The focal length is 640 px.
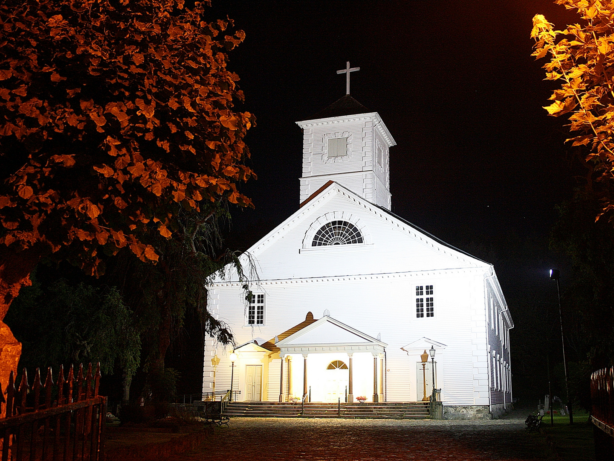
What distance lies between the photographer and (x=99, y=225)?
245 inches

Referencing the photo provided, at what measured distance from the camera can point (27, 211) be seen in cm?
559

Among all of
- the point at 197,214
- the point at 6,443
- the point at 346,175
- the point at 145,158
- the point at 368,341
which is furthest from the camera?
the point at 346,175

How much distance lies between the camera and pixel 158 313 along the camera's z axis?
19.4m

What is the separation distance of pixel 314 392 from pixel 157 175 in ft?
94.8

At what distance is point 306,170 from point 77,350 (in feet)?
61.9

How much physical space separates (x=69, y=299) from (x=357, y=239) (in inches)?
603

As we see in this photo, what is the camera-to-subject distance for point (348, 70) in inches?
1618

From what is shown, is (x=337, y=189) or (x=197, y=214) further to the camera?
(x=337, y=189)

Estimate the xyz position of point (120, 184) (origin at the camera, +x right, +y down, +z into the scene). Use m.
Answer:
(-1.71, -0.42, 5.87)

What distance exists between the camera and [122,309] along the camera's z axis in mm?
23054

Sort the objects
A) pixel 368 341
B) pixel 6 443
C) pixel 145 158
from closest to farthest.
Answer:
pixel 6 443, pixel 145 158, pixel 368 341

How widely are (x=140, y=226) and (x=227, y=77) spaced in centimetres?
182

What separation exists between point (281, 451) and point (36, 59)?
10822mm

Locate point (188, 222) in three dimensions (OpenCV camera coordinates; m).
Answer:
(-3.89, -0.26, 20.94)

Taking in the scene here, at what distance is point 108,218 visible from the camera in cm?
648

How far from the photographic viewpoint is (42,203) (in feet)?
18.2

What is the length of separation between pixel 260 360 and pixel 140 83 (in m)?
28.7

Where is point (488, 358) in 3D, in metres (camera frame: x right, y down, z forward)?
(8.87, 6.25, 31.07)

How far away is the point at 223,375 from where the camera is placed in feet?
111

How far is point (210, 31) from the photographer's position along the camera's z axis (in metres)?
6.67

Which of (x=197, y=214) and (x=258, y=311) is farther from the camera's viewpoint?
(x=258, y=311)
